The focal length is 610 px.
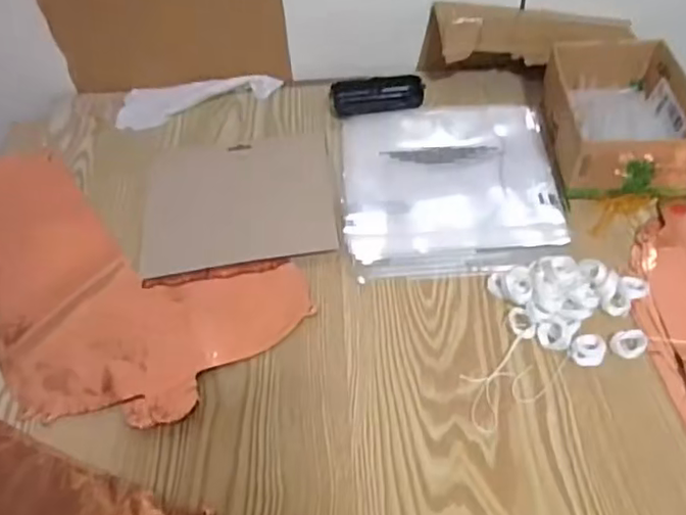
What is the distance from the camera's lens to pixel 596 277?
0.531m

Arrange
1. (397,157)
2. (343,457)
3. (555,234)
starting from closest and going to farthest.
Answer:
(343,457) → (555,234) → (397,157)

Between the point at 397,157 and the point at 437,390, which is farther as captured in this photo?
the point at 397,157

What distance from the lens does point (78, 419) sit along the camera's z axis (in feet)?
1.637

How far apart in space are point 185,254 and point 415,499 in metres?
0.323

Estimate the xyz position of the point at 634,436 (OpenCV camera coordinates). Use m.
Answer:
(0.217, 0.133, 0.457)

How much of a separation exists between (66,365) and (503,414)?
1.207 ft

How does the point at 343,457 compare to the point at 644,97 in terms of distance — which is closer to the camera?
the point at 343,457

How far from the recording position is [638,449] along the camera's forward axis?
1.477ft

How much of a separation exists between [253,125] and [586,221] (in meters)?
0.397

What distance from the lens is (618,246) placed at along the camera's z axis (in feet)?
1.912

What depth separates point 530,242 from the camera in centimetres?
56.6

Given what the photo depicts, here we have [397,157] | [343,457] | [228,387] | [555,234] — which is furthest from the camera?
[397,157]

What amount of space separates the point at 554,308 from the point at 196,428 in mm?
311

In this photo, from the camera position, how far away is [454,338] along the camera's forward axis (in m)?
0.524

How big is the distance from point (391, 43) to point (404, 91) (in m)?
0.102

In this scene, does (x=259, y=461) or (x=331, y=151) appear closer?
(x=259, y=461)

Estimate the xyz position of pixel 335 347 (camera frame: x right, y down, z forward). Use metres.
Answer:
(-0.007, 0.077, 0.524)

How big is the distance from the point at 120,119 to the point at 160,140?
7.3 cm

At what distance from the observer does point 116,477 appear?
0.465 metres

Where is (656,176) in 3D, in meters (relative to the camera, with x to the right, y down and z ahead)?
(0.299, -0.077, 0.586)

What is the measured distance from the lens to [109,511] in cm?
44.8

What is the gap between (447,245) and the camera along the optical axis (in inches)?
22.74
